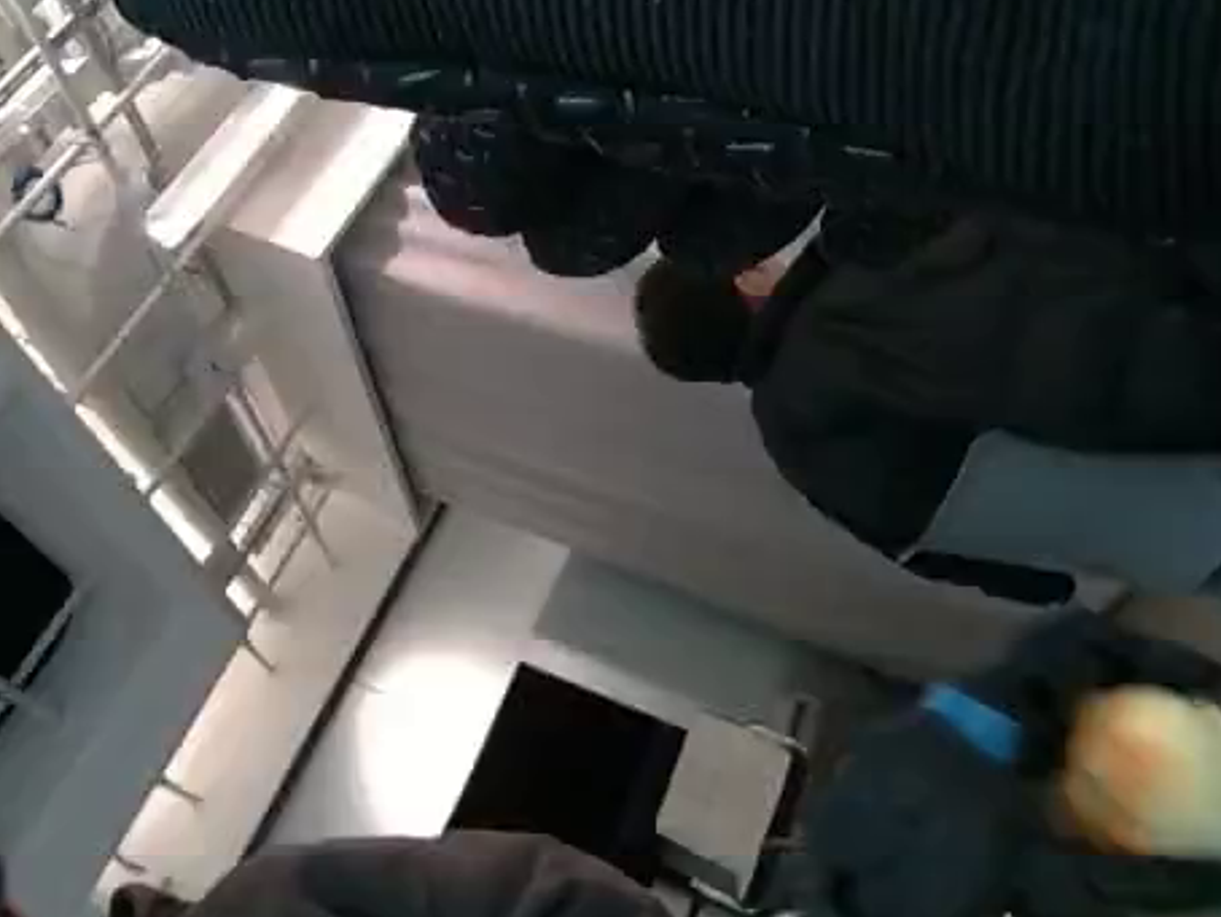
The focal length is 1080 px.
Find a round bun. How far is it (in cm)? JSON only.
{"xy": [1163, 773], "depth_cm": 31.3}
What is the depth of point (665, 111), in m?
0.072
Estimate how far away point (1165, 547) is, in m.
1.107
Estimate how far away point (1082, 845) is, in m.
0.312
